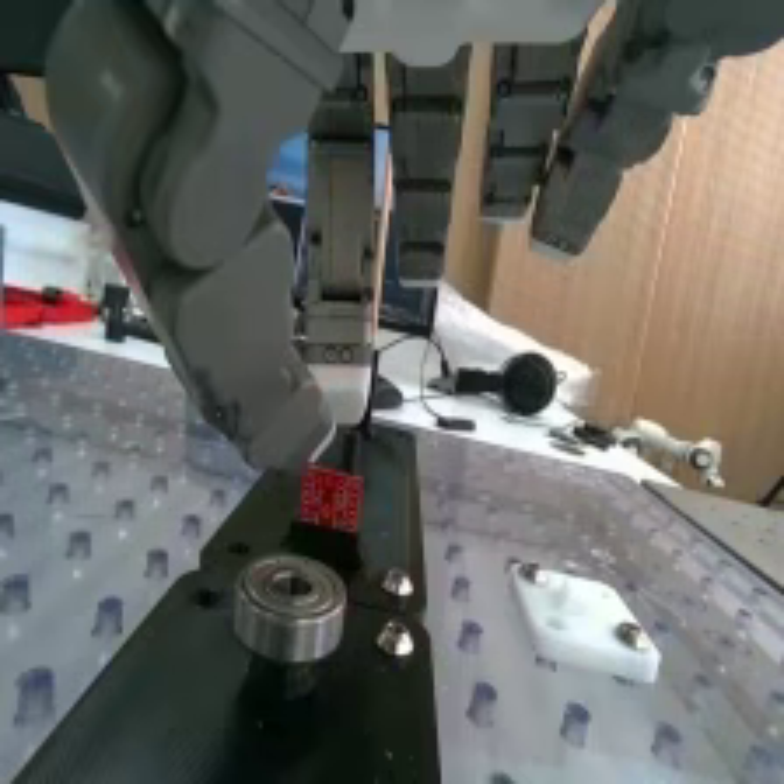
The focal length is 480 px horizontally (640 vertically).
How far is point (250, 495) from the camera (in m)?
0.183
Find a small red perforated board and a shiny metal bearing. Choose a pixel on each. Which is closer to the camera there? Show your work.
Small red perforated board: at (330, 498), depth: about 15.6 cm
Shiny metal bearing: at (288, 607), depth: about 9.6 cm
Comparison: 9.6 < 15.6
Answer: shiny metal bearing
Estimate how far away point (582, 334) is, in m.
2.559
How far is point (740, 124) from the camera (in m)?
2.633
